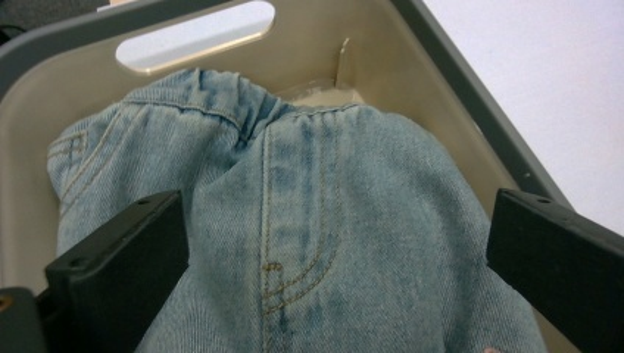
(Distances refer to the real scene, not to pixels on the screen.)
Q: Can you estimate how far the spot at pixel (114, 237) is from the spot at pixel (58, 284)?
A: approx. 13 mm
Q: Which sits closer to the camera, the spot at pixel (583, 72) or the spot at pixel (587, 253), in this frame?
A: the spot at pixel (587, 253)
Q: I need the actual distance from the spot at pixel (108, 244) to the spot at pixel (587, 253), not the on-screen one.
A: approx. 96 mm
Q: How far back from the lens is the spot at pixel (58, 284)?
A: approx. 55 mm
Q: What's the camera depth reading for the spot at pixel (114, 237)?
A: approx. 66 mm
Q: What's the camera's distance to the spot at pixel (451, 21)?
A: approx. 264 mm
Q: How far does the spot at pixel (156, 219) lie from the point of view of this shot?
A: approx. 75 mm
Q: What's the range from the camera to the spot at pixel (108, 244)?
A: approx. 64 mm
